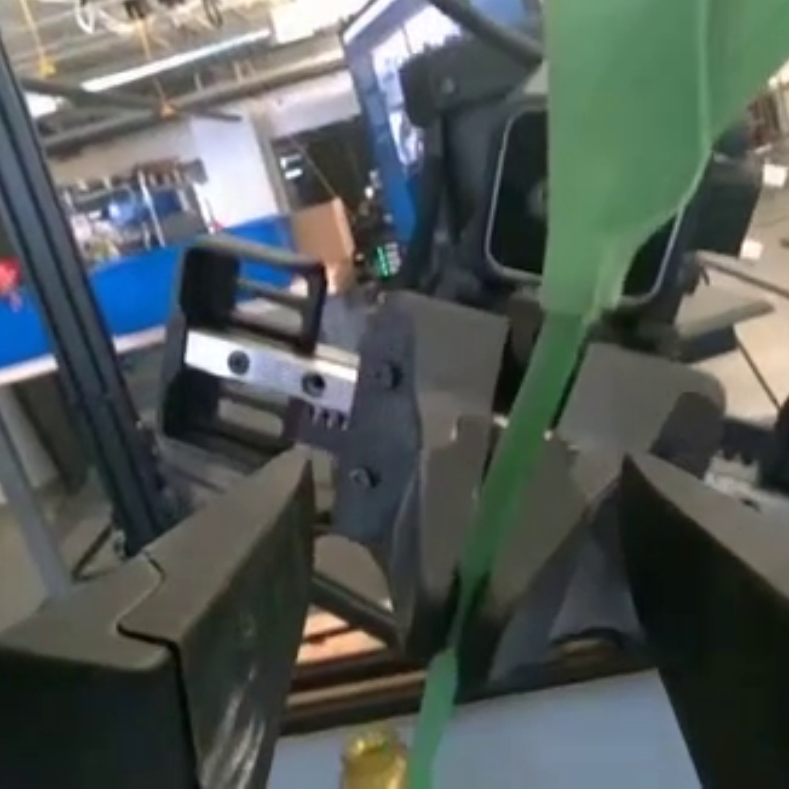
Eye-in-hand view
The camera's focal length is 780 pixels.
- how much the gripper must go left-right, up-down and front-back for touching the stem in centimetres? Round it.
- Right: 1cm, up: 2cm and forward: 1cm
